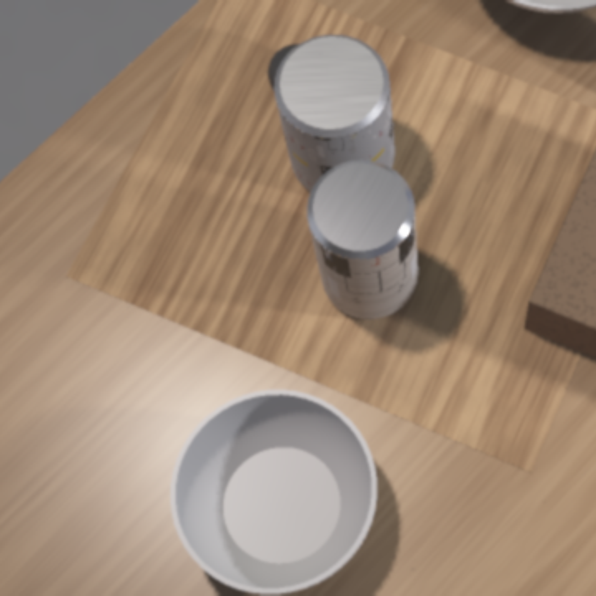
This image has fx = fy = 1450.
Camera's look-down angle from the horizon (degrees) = 70
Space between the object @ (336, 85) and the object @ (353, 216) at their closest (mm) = 23
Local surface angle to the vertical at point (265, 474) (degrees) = 90
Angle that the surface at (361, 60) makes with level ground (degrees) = 0
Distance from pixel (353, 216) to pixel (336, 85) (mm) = 97
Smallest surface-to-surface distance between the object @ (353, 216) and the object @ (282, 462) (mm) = 72
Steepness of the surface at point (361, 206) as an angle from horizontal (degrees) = 0
